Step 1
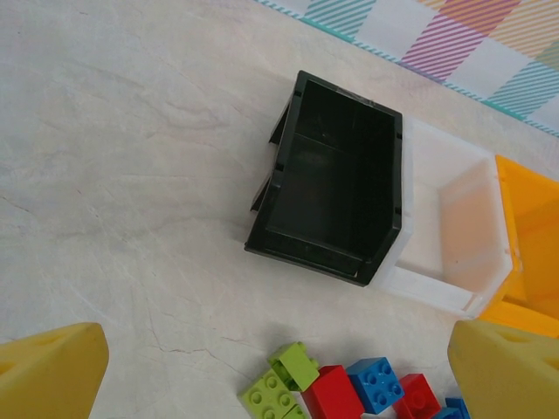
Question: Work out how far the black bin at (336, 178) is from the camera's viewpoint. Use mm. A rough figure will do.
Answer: 395 mm.

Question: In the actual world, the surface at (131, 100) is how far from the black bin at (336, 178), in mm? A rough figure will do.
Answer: 238 mm.

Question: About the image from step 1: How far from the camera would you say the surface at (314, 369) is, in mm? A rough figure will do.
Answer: 267 mm.

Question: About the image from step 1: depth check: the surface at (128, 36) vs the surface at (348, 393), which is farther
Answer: The surface at (128, 36).

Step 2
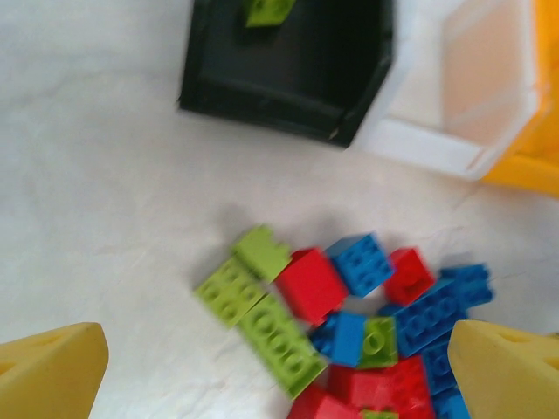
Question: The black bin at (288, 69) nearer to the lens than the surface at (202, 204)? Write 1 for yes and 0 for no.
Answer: 0

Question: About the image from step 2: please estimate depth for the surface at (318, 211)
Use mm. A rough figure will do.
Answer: 261 mm.

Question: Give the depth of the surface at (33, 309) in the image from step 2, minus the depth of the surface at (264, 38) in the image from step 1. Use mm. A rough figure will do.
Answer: -272 mm.

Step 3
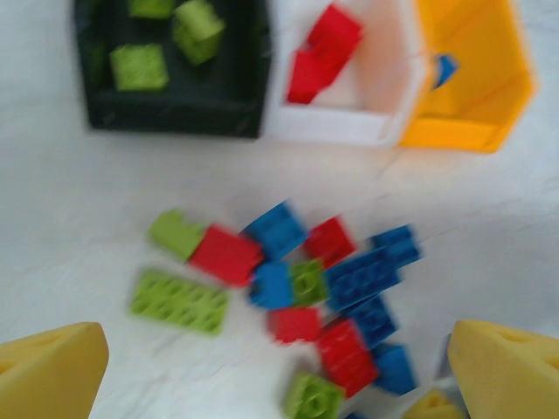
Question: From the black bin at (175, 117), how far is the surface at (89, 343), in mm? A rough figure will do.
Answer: 183 mm.

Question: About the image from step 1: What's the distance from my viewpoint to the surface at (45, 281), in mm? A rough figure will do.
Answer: 262 mm.

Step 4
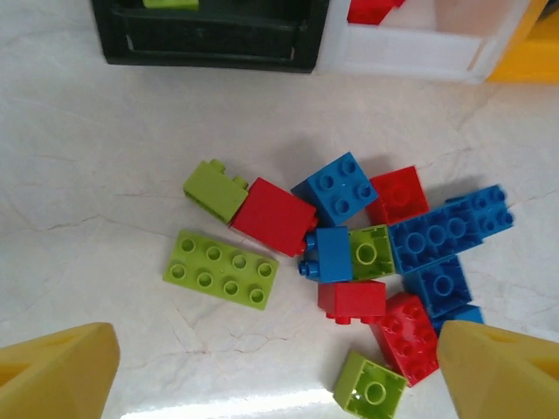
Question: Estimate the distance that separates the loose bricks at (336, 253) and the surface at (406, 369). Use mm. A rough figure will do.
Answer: 88 mm.

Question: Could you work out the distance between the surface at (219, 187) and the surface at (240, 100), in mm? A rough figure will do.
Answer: 73 mm.

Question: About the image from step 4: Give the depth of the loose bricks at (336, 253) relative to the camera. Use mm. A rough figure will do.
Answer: 196 mm.

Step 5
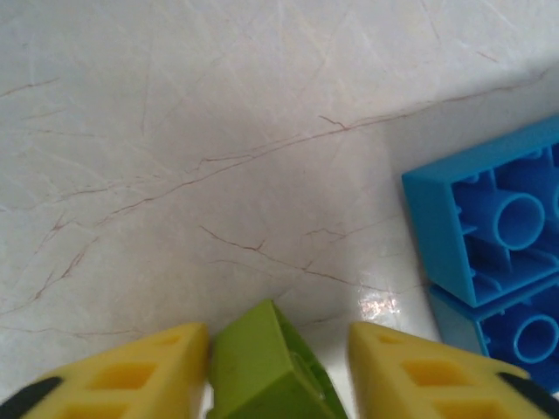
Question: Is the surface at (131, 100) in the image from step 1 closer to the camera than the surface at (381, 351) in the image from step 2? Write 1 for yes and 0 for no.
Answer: 0

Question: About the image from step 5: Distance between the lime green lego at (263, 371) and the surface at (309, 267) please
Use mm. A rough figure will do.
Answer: 35 mm.

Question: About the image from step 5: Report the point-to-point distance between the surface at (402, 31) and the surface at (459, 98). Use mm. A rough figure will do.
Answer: 24 mm.

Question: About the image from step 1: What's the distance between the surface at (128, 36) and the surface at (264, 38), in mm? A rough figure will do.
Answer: 175 mm.

